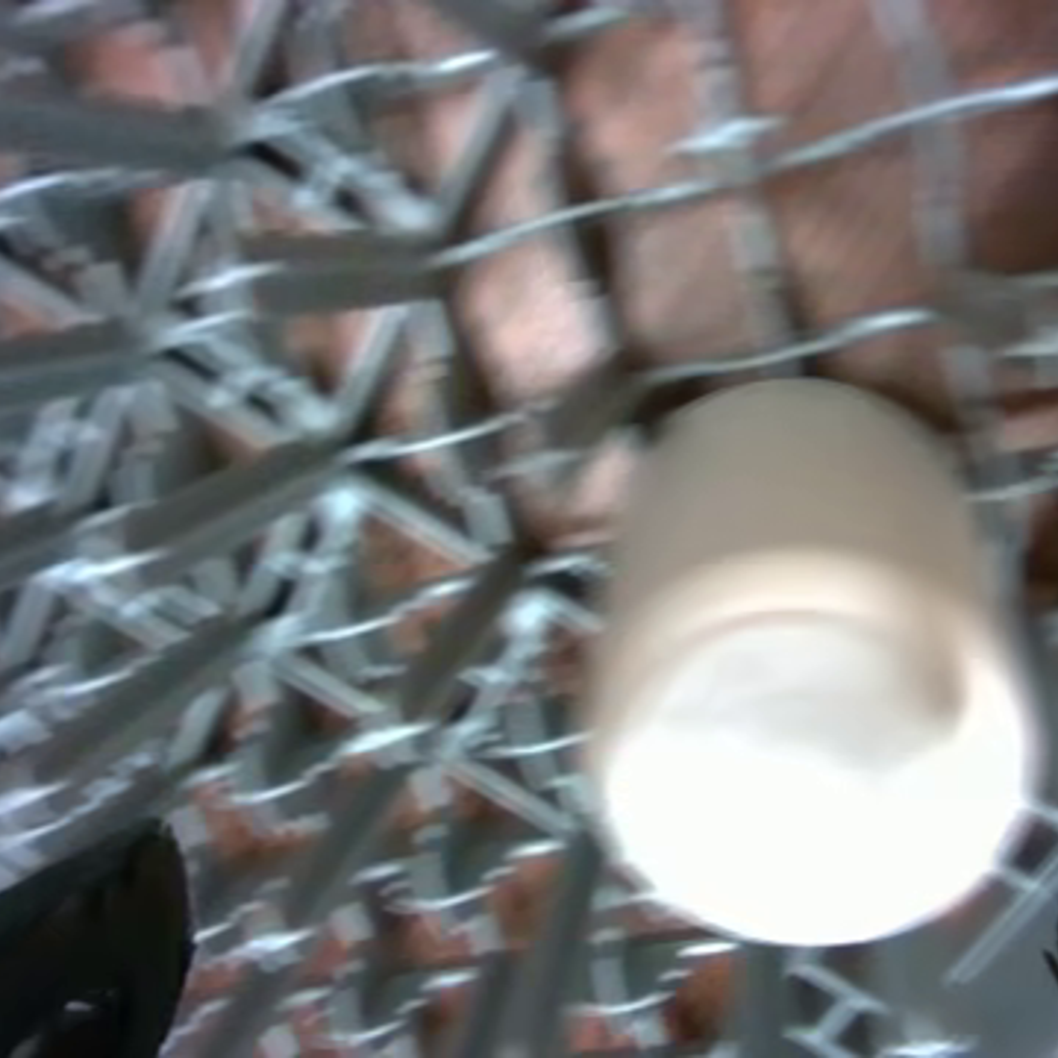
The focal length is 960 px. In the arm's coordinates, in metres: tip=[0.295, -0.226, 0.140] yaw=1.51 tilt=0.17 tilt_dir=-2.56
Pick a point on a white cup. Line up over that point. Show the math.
White cup: pixel (806, 662)
Spot straight below the gripper: (657, 660)
Offset right in the image: about 0.022 m
Offset up in the image: about 0.001 m
Image right, in the arm's axes = (cos(yaw), sin(yaw)) = (cos(1.51), sin(1.51)) = (0.061, 0.998)
Image up, in the arm's axes = (-sin(yaw), cos(yaw)) = (-0.998, 0.061)
Move = offset right * image right + offset up * image up = 0.022 * (0.061, 0.998) + 0.001 * (-0.998, 0.061) = (0.000, 0.022) m
Target = tip + move = (0.295, -0.226) + (0.000, 0.022) = (0.295, -0.204) m
Distance to move = sqrt(0.000^2 + 0.022^2) = 0.022 m
Lined up already (within 0.02 m)? 0.022 >= 0.02, so no
